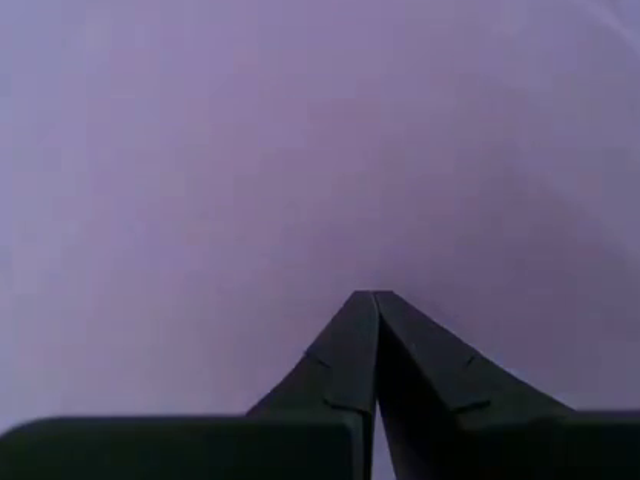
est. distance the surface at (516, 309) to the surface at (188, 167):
81 mm
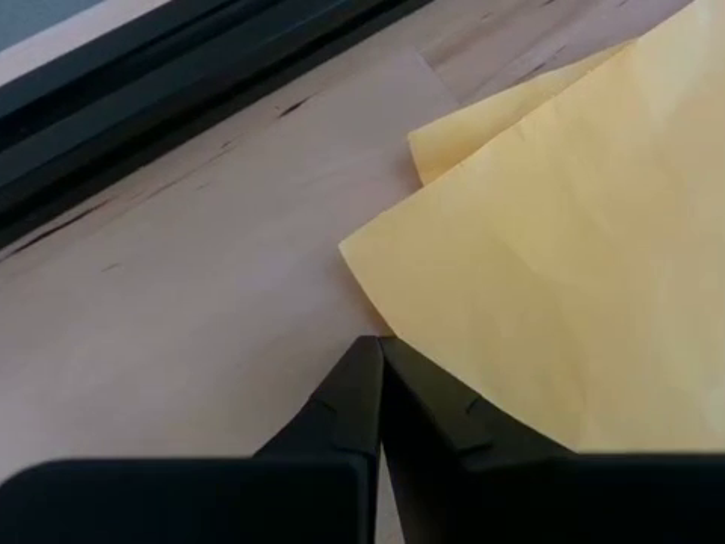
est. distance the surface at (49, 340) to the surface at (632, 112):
150 mm
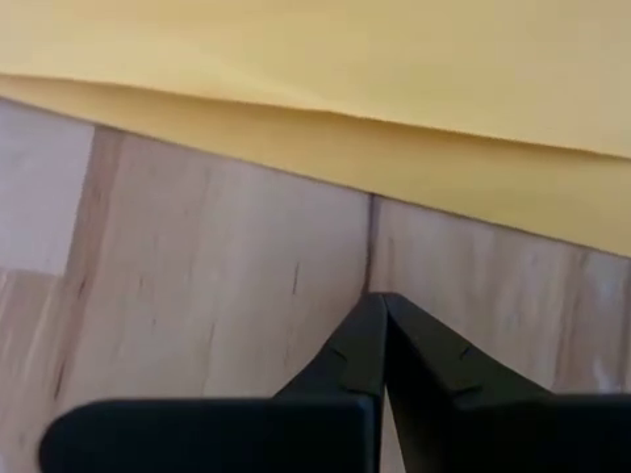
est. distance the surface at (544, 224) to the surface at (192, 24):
111 mm
